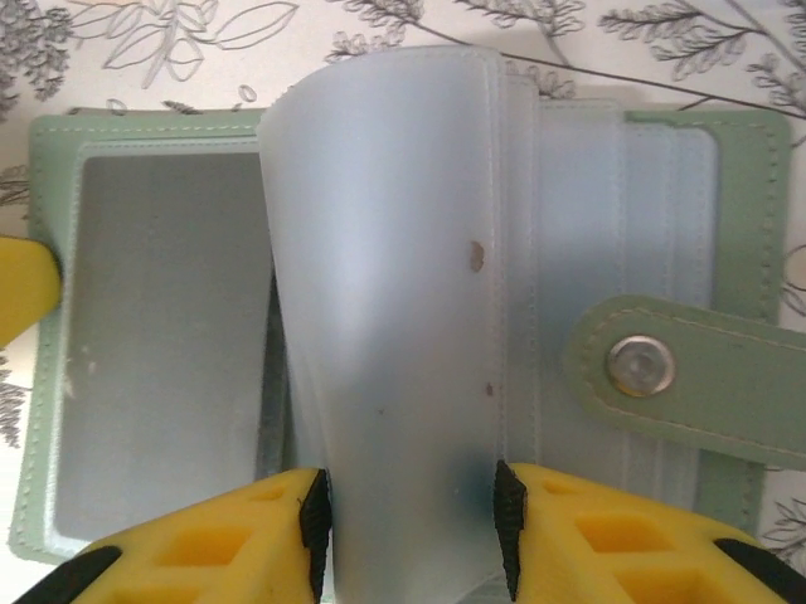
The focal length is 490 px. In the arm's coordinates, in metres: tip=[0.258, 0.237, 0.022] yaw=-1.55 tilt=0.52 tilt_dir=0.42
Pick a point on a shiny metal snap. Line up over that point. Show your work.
Shiny metal snap: at (639, 361)
Going straight down, the gripper lands at: (414, 487)
Gap right in the picture ≈ 0.043 m
Gap up in the picture ≈ 0.023 m
Picture right, in the arm's axes = (cos(yaw), sin(yaw)) = (cos(-1.55), sin(-1.55)) = (0.021, -1.000)
Picture up, in the arm's axes = (-sin(yaw), cos(yaw)) = (1.000, 0.021)
Move = gap right × picture right + gap up × picture up = 0.043 × (0.021, -1.000) + 0.023 × (1.000, 0.021) = (0.024, -0.043) m
Target = tip + move = (0.258, 0.237) + (0.024, -0.043) = (0.282, 0.194) m
Distance to move = √(0.024² + (-0.043)²) = 0.049 m
Already lined up (within 0.02 m)? 0.049 ≥ 0.02, so no
